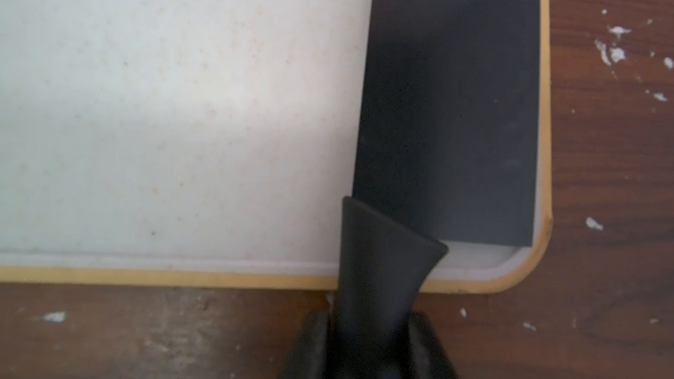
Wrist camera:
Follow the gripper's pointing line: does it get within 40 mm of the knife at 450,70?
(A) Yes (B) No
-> (B) No
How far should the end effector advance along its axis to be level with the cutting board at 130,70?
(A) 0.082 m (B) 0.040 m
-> (B) 0.040 m
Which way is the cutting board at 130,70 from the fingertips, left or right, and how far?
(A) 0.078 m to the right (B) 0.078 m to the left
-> (B) 0.078 m to the left
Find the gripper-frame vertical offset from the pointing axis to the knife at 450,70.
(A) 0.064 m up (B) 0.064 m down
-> (A) 0.064 m up
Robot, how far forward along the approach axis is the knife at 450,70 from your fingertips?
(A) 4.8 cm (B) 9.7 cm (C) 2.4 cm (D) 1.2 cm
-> (A) 4.8 cm
